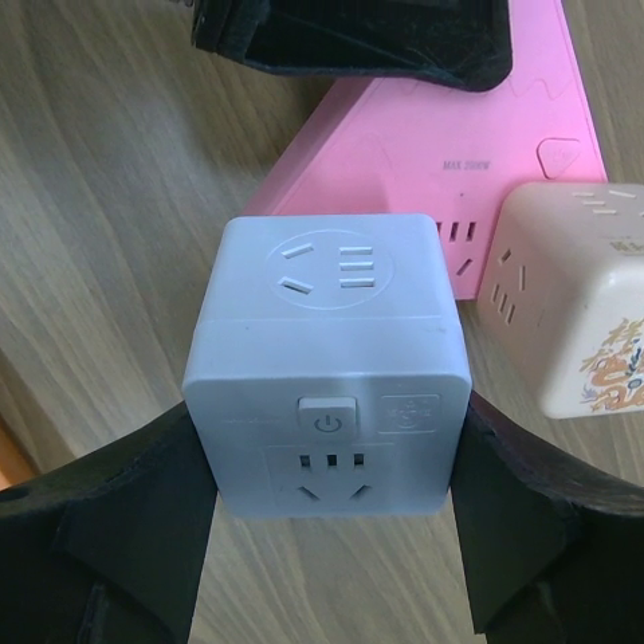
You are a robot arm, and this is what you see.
| the white adapter seen at <329, 374> est. width (millimetres) | 57 |
| farther object (the pink plastic power strip seen at <388, 144> | the white adapter seen at <329, 374>) | pink plastic power strip |
